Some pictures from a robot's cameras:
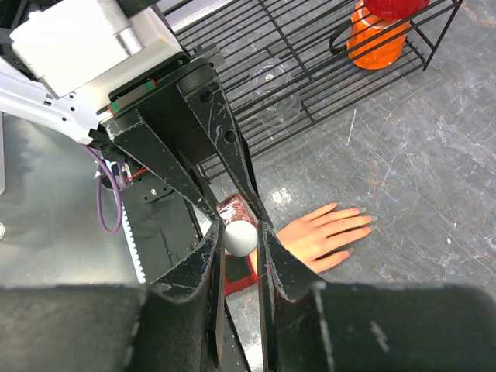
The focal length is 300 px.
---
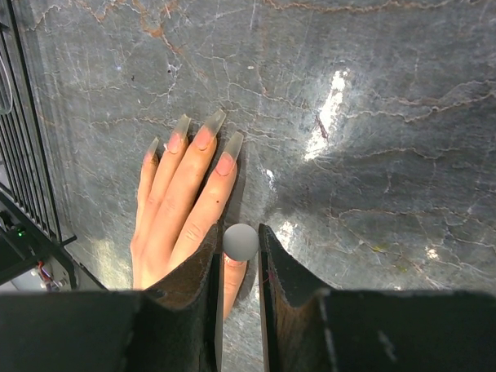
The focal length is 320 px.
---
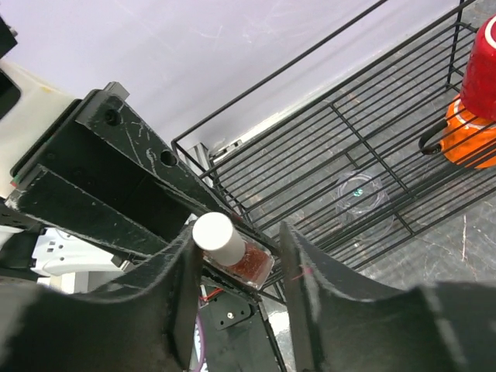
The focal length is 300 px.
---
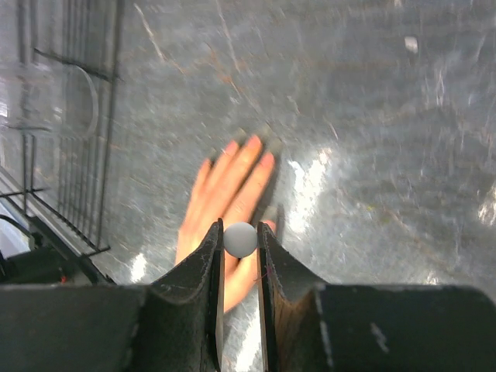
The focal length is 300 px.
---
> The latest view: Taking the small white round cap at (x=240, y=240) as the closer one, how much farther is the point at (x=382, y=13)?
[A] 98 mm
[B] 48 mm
[B] 48 mm
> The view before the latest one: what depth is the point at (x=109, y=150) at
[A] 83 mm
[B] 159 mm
[B] 159 mm
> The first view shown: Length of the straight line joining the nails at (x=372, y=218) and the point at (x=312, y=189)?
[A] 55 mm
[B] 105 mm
[B] 105 mm
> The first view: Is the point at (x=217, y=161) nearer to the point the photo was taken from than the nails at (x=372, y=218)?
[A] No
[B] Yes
[A] No
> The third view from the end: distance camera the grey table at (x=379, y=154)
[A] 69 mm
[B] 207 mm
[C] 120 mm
[C] 120 mm
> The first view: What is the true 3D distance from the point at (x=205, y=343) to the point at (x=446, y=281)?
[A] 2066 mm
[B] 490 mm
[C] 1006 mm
[B] 490 mm
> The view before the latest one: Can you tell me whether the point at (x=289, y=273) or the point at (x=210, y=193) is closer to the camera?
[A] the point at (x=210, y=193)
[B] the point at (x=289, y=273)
[B] the point at (x=289, y=273)
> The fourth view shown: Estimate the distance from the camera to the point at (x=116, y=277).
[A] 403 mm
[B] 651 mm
[A] 403 mm
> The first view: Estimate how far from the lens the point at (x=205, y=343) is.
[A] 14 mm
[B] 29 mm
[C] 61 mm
[C] 61 mm
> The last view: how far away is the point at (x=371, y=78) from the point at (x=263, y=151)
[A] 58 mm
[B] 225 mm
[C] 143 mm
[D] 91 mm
[D] 91 mm
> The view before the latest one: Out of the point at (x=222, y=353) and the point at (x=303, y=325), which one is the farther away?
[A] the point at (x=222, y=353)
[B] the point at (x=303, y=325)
[A] the point at (x=222, y=353)
